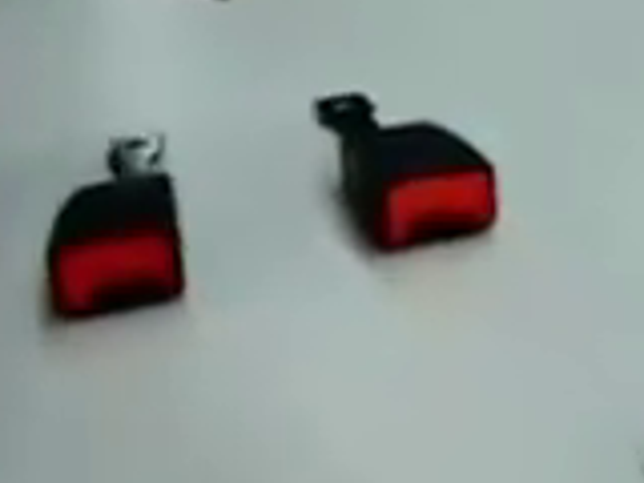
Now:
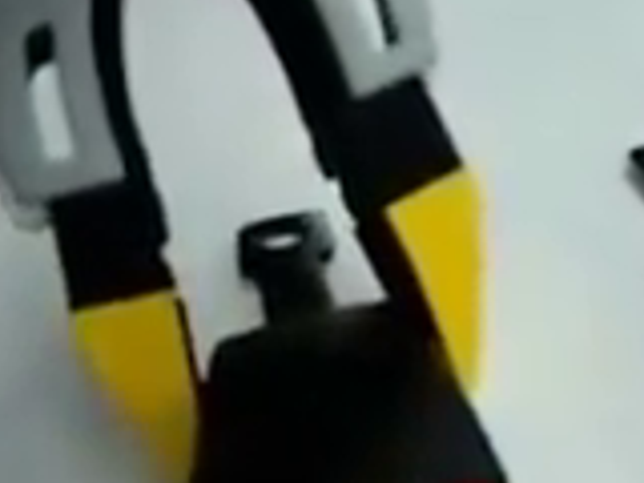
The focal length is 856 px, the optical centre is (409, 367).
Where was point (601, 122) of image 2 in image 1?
[313, 84]
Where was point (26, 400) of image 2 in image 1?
out of view
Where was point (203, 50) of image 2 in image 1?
[55, 49]
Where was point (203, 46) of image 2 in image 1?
[55, 46]
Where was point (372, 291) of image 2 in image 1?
[157, 176]
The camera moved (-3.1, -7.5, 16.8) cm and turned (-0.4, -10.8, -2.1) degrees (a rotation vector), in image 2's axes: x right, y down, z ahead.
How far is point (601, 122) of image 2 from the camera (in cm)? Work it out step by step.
Same point in image 1: (313, 84)
Lens distortion: too large to triangulate
Depth ≈ 30.2 cm
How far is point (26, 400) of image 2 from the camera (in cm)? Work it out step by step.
Same point in image 1: out of view, so can't triangulate
Depth ≈ 21.2 cm
